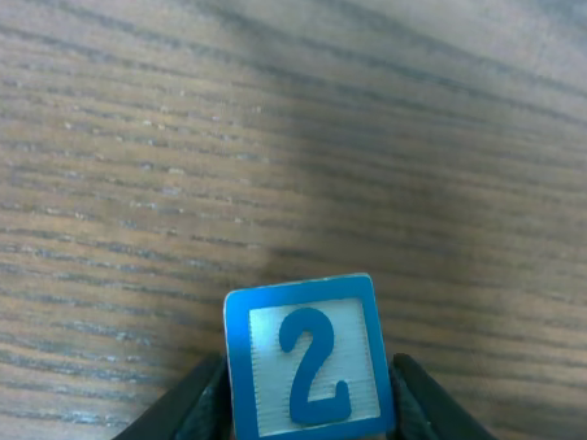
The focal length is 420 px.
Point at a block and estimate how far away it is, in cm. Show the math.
Pixel: (307, 353)
Opposite edges: (230, 375), (385, 353)
Span in pixels = √((385 − 230)² + (375 − 353)²) = 157 px
Physical span ≈ 3.0 cm
Distance = focal length × physical span ÷ span in pixels = 420 × 3.0 ÷ 157 = 8.0 cm
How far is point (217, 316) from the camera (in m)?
0.111
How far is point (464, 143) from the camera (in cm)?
13.8
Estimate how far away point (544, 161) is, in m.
0.140
